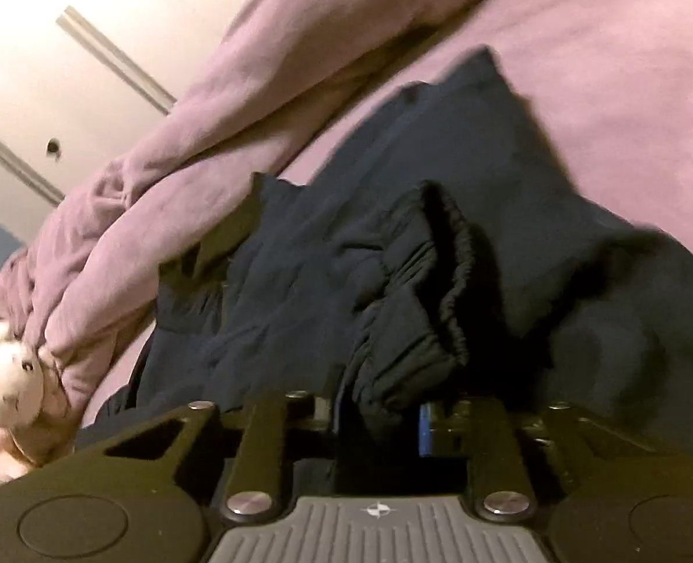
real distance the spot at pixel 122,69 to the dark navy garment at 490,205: 2069 millimeters.
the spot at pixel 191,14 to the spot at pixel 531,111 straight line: 1884 millimeters.
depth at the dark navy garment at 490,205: 172 millimeters.
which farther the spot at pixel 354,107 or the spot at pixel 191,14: The spot at pixel 191,14.
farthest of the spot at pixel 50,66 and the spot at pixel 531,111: The spot at pixel 50,66.
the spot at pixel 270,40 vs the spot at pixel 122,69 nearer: The spot at pixel 270,40.
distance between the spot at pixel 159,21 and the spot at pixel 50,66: 596 millimeters.
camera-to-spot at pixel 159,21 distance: 1552 millimeters.
